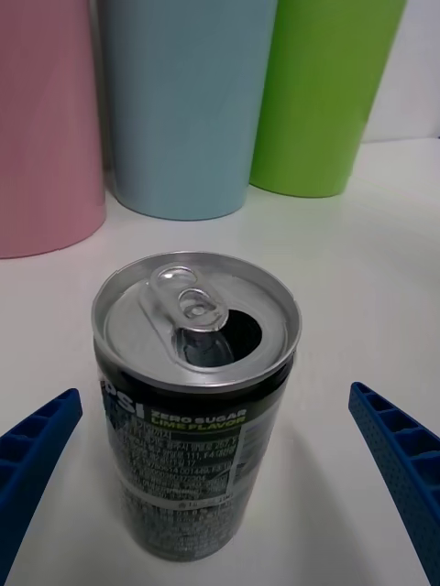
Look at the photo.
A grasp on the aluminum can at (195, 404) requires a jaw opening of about 1.8 inches.
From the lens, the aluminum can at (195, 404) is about 3.0 inches away.
